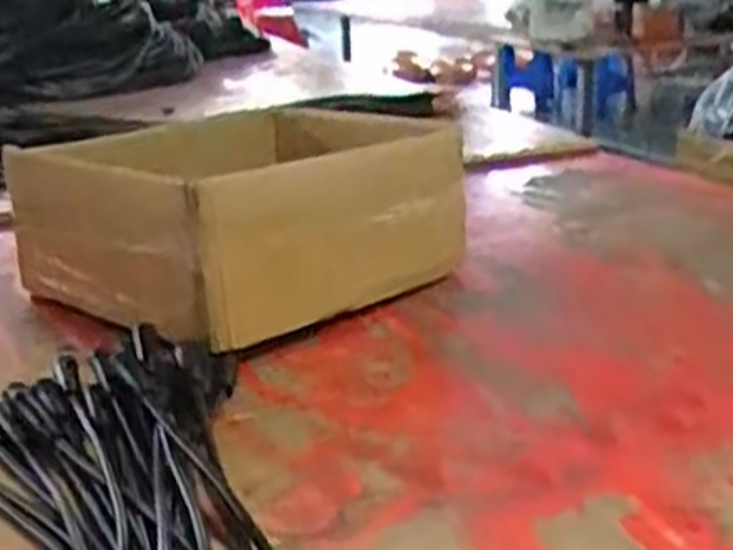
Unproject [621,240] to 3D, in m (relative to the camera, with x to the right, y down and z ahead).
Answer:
(0.368, -0.050, 1.497)

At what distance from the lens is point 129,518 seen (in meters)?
0.723

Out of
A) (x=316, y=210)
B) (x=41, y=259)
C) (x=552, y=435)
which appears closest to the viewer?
(x=552, y=435)

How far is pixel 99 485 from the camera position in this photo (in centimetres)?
77.2

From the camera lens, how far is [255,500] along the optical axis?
0.787 m

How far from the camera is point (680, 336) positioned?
0.937 m

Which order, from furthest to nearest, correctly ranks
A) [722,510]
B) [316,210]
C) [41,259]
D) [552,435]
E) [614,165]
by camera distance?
[614,165] → [41,259] → [316,210] → [552,435] → [722,510]

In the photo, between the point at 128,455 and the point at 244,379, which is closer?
the point at 128,455

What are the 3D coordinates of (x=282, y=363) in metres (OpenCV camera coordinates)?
(-0.083, 0.087, 1.040)

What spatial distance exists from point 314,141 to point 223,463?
23.52 inches

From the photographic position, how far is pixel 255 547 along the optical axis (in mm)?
703

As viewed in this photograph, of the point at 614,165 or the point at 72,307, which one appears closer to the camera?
the point at 72,307

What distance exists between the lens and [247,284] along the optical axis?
1048 mm

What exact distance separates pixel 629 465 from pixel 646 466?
0.012 metres

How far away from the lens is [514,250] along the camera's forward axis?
1.466 m

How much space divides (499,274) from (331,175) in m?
0.345

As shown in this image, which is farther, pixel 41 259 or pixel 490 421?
pixel 41 259

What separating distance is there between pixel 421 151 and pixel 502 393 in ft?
1.415

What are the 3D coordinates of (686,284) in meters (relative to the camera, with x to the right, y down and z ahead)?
(0.335, 0.010, 1.081)

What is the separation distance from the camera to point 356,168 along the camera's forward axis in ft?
3.701

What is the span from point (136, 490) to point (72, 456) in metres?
0.090

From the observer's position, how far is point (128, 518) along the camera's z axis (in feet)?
2.366

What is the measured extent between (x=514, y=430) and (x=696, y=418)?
15.2 cm
